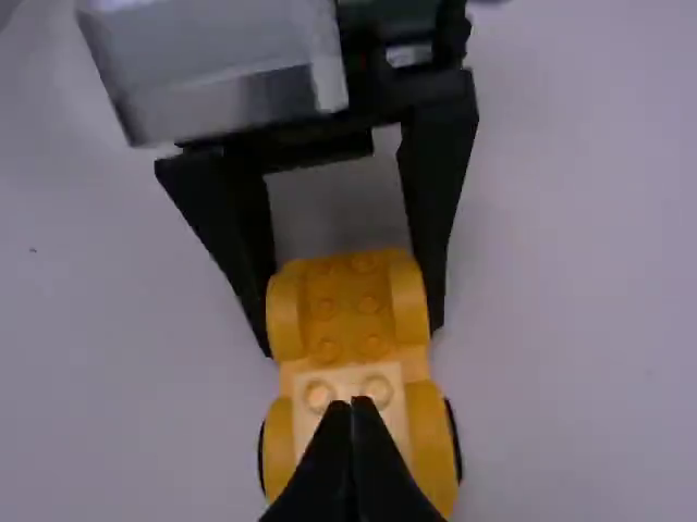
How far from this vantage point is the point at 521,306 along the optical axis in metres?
0.176

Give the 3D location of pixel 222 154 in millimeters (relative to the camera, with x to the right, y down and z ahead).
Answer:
(-41, -36, 136)

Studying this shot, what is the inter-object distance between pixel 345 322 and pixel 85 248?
14.9 cm

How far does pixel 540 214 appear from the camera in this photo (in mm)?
196

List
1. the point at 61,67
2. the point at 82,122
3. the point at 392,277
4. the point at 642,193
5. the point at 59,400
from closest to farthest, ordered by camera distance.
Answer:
the point at 392,277 → the point at 59,400 → the point at 642,193 → the point at 82,122 → the point at 61,67

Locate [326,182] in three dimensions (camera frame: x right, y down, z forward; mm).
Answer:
(-12, -43, 220)

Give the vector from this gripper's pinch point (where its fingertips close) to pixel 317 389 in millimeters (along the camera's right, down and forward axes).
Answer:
(-11, 6, 46)

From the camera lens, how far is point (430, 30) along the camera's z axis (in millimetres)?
131

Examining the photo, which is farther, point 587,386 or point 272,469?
point 587,386

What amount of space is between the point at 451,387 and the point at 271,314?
0.073 m

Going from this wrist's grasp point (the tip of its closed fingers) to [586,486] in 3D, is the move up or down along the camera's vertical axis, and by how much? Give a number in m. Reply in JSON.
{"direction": "down", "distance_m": 0.039}

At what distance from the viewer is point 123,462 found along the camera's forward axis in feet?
0.529

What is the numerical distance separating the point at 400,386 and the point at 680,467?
0.098 m

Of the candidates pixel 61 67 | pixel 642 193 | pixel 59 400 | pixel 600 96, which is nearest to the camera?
pixel 59 400

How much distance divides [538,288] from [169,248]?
172 mm

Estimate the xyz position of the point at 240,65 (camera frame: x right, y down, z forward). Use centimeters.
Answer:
(-2.0, -3.7, 7.7)

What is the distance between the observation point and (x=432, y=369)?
167 mm

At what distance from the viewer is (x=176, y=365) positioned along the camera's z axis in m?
0.179

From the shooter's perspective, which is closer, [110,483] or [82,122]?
[110,483]

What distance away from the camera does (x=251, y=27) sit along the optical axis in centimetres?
7.4

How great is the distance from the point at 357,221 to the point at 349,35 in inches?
3.73

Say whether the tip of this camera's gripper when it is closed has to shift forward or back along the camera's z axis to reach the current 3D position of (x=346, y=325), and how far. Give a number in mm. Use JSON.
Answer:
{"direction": "forward", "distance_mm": 58}

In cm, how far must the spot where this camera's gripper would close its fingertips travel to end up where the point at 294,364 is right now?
5.9

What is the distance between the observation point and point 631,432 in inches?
5.83

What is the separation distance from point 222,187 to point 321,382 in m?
0.072

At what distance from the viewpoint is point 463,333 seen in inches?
6.79

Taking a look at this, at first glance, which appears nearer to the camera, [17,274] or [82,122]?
[17,274]
